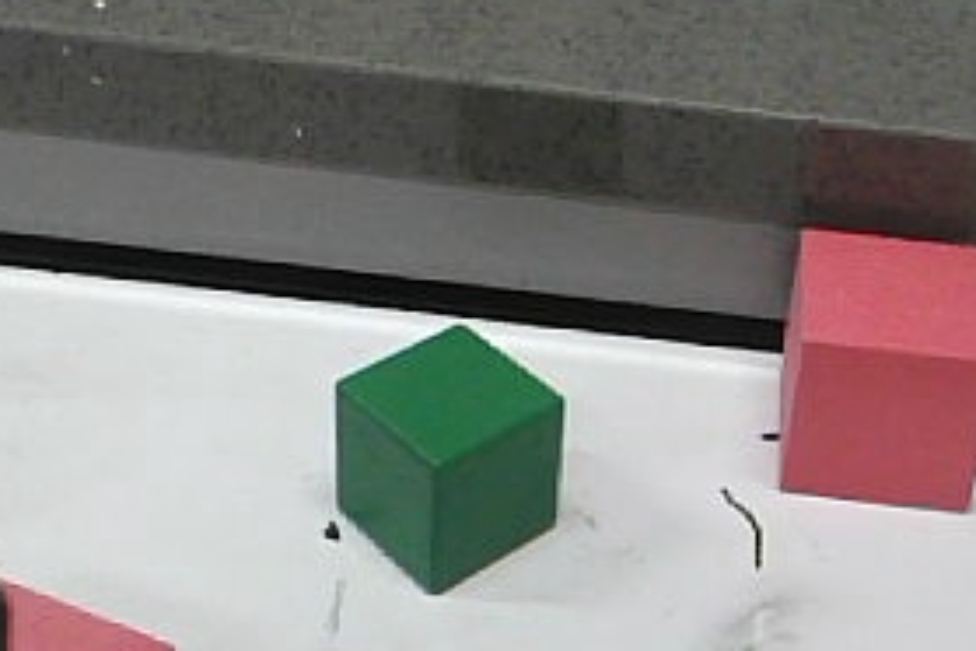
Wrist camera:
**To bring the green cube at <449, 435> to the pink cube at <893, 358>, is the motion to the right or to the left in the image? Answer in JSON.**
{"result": "right"}

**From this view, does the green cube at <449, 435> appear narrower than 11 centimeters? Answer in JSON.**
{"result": true}

